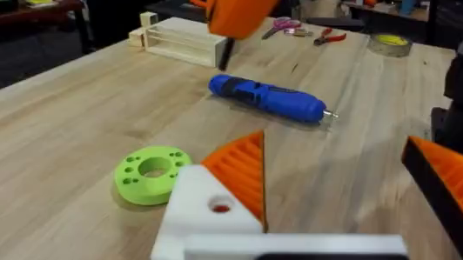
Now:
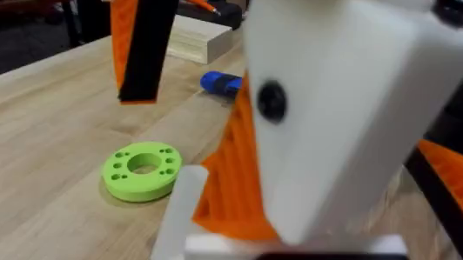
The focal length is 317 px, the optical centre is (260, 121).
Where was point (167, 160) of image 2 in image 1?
[177, 163]
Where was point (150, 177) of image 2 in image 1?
[161, 181]
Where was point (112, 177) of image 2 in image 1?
[124, 182]
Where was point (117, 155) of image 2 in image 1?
[128, 159]
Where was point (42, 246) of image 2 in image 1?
[58, 249]
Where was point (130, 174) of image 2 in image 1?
[140, 178]
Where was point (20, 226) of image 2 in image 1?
[37, 230]
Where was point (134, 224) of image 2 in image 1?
[146, 227]
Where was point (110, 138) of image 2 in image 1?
[122, 143]
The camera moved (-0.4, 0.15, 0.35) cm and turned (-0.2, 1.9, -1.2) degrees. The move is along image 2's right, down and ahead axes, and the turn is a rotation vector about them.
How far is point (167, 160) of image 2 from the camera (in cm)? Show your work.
Same point in image 1: (177, 163)
Lens distortion: small
Corrected for the turn = (177, 163) rotated by (0.2, -1.9, 1.2) degrees = (165, 160)
Disparity in x = 165 - 167 = -2 px, too small to triangulate
Depth by eye ≈ 38.3 cm
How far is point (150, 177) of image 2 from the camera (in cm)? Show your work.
Same point in image 1: (161, 181)
Lens distortion: small
Corrected for the turn = (161, 181) rotated by (0.2, -1.9, 1.2) degrees = (148, 178)
Disparity in x = 148 - 150 = -2 px, too small to triangulate
Depth by eye ≈ 35.3 cm
